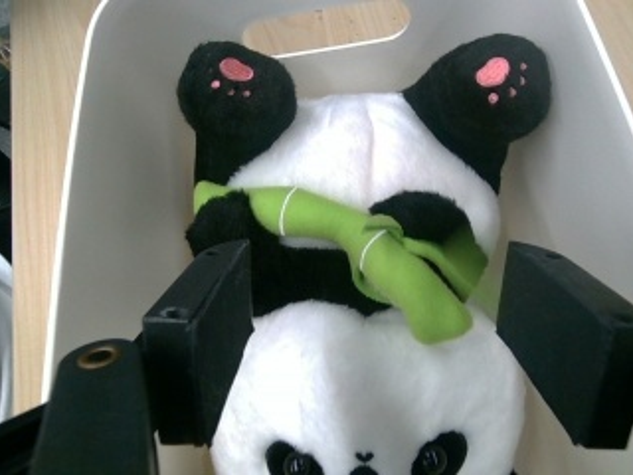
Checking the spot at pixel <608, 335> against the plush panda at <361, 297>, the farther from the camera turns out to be the plush panda at <361, 297>.
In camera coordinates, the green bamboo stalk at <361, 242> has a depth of 151 millimetres.
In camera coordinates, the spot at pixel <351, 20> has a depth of 340 millimetres.
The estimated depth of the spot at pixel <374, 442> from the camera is 143 millimetres.
